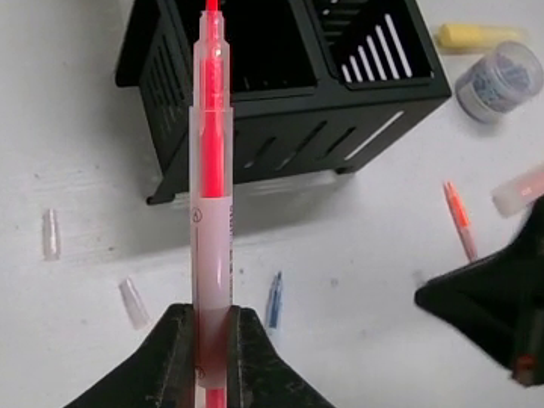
Question: Check whether the point at (3, 46) lies at a greater depth than the red-orange pen near (210, 185).
Answer: Yep

Question: Check whether the point at (50, 363) lies at a greater depth than the point at (67, 15).
Answer: Nope

Question: distance from camera to the point at (247, 224)?
Answer: Approximately 46.3 cm

